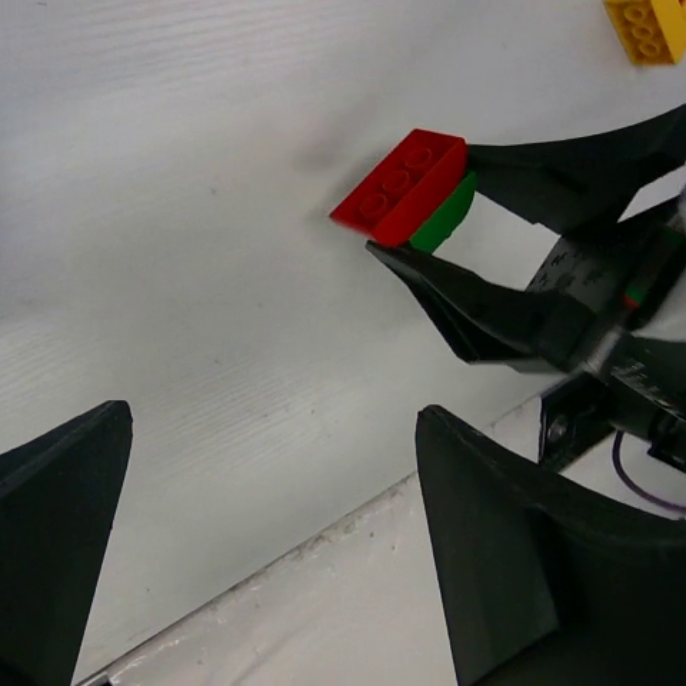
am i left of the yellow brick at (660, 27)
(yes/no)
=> Yes
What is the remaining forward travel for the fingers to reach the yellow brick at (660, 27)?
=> Something like 30.3 centimeters.
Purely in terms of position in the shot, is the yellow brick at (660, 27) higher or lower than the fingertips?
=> The yellow brick at (660, 27) is higher in the shot.
